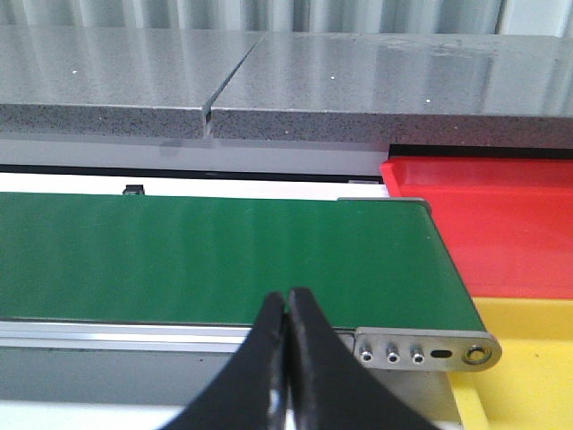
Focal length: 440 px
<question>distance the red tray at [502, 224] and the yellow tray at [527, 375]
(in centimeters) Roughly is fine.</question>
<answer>21 centimeters.</answer>
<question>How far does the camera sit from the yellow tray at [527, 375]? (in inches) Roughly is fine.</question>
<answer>12 inches.</answer>
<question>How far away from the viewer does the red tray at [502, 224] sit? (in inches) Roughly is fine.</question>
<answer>19 inches.</answer>
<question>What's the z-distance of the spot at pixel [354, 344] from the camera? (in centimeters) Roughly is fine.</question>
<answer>25 centimeters.</answer>
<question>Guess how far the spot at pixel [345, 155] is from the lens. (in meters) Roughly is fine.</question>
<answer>0.55 meters.</answer>
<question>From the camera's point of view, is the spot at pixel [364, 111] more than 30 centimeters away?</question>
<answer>Yes.</answer>
